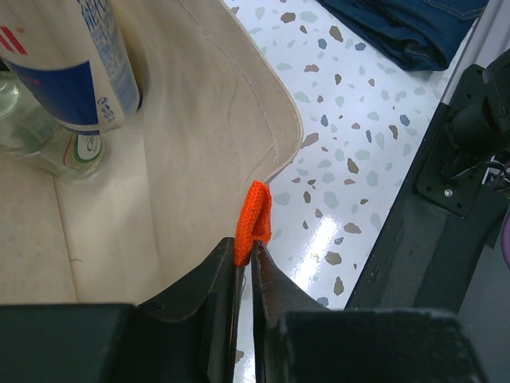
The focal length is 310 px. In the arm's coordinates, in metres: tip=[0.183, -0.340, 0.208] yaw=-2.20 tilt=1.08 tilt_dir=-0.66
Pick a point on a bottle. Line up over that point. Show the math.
Bottle: at (33, 136)
Spot straight below the gripper: (242, 245)
Gap right in the picture ≈ -0.162 m
Gap up in the picture ≈ 0.089 m
Picture right, in the arm's axes = (cos(yaw), sin(yaw)) = (cos(-2.20), sin(-2.20)) = (-0.589, -0.808)
Picture up, in the arm's axes = (-sin(yaw), cos(yaw)) = (0.808, -0.589)
Move = gap right × picture right + gap up × picture up = -0.162 × (-0.589, -0.808) + 0.089 × (0.808, -0.589) = (0.167, 0.078) m
New position = tip + move = (0.183, -0.340) + (0.167, 0.078) = (0.350, -0.262) m
Length of the move = √(0.167² + 0.078²) = 0.184 m
Already lined up (within 0.02 m)? 0.184 ≥ 0.02, so no
